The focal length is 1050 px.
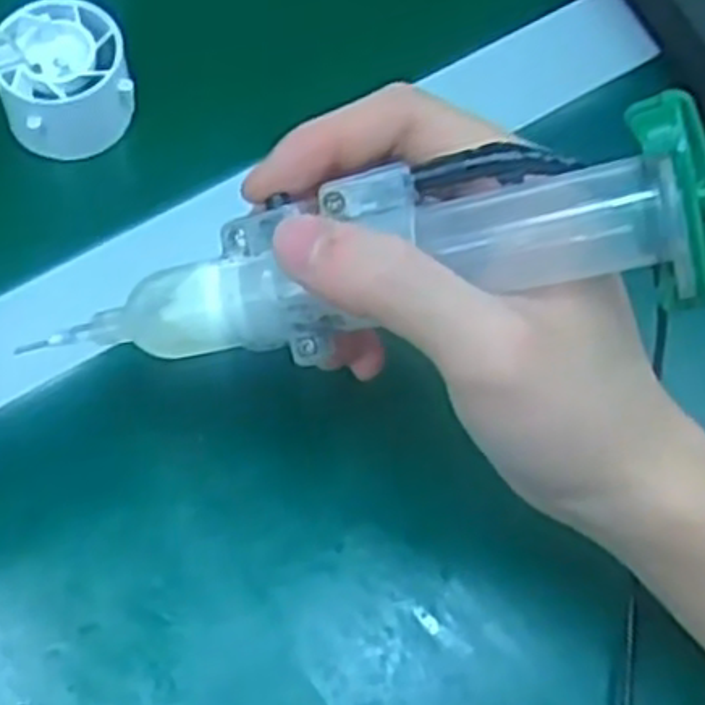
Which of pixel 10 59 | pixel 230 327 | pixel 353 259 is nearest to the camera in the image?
pixel 353 259

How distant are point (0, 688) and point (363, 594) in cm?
12.2

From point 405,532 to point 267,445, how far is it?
5.7cm

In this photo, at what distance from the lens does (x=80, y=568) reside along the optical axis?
1.125 ft

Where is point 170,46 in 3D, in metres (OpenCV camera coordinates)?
(-0.100, -0.168, 0.576)

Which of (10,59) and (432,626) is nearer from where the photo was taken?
(432,626)

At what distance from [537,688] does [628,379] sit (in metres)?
0.115

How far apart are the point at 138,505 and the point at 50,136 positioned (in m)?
0.147

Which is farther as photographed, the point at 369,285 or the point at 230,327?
the point at 230,327

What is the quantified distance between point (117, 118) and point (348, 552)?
0.193 m

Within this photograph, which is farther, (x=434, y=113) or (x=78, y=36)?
(x=78, y=36)

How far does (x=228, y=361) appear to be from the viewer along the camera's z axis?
1.233ft

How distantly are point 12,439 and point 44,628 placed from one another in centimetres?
6.6

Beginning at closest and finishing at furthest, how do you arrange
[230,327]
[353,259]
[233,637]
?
1. [353,259]
2. [230,327]
3. [233,637]

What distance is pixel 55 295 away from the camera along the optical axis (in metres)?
0.387

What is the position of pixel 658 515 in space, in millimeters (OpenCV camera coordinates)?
(87, 46, 304)

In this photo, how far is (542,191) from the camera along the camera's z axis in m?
0.265

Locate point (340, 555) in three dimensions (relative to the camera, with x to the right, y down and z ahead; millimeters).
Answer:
(-4, 69, 356)

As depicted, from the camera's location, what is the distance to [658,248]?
25.3 centimetres

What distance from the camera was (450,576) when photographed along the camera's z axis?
353 mm

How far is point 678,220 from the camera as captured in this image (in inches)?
9.73

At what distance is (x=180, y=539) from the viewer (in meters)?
0.353

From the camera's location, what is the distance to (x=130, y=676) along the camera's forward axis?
334 mm
